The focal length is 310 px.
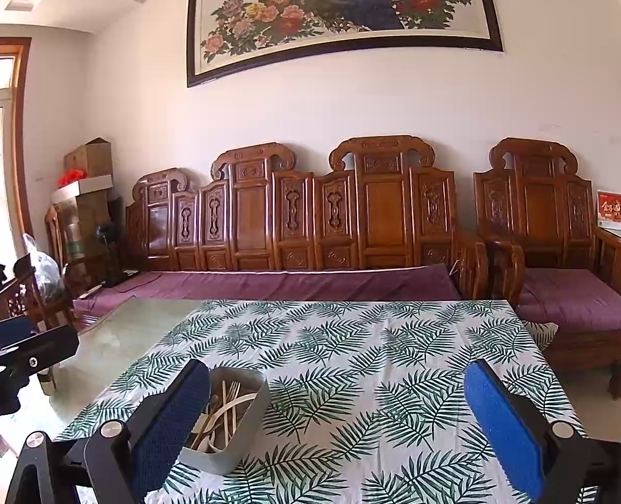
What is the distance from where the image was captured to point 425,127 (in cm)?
140.1

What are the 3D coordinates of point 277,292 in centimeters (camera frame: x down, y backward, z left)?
(17.1, -132.2, 13.9)

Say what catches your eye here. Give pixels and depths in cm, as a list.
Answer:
- armchair (568,264): 118.0 cm
- tin (242,429): 41.3 cm

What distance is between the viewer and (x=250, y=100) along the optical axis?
5.282ft

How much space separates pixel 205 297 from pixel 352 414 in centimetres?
102.8

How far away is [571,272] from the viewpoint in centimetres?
110.0

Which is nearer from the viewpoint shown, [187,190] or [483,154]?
[483,154]

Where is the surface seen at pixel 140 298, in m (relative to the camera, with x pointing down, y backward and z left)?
(0.170, -1.110, 0.678)

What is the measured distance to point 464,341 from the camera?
62.7 centimetres

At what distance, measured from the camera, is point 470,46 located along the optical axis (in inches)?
47.02

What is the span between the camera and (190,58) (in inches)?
63.75

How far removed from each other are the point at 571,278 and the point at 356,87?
1392mm

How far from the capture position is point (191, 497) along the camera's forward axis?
0.320 metres

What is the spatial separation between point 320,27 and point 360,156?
778mm

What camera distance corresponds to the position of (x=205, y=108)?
5.555ft

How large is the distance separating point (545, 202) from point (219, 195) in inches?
68.81

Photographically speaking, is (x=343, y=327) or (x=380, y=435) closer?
(x=380, y=435)

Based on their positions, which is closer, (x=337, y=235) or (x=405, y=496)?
(x=405, y=496)
